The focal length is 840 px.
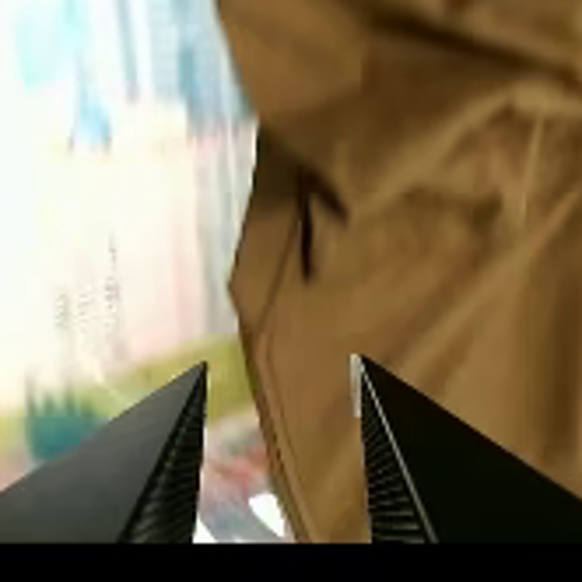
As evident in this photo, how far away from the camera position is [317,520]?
1.232 ft

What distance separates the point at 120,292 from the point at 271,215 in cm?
6.3

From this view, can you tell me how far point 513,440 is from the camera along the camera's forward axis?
17.38 inches

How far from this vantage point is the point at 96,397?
0.957 feet

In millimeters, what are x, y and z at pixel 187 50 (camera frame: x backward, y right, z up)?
(-270, -33, 78)

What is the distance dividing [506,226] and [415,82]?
0.301 feet

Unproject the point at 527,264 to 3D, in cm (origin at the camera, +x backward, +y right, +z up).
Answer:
(-40.5, 11.3, 1.3)

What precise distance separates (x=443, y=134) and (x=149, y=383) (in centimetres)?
14.9

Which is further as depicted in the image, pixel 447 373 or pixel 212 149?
pixel 447 373

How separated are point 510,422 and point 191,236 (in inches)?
8.76

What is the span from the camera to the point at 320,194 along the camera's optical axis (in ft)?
1.042

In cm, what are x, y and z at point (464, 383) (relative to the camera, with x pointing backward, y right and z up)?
(-40.4, 8.3, -4.4)

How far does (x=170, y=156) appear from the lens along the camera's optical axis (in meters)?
0.278

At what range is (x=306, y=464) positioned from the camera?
1.188ft

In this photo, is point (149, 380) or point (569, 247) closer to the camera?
point (149, 380)

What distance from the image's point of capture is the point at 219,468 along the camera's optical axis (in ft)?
1.099

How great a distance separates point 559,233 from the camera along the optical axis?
0.410 m

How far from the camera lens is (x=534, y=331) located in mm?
424

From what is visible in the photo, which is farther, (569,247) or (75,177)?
(569,247)

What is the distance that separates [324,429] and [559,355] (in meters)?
0.148

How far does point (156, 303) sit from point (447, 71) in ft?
0.485
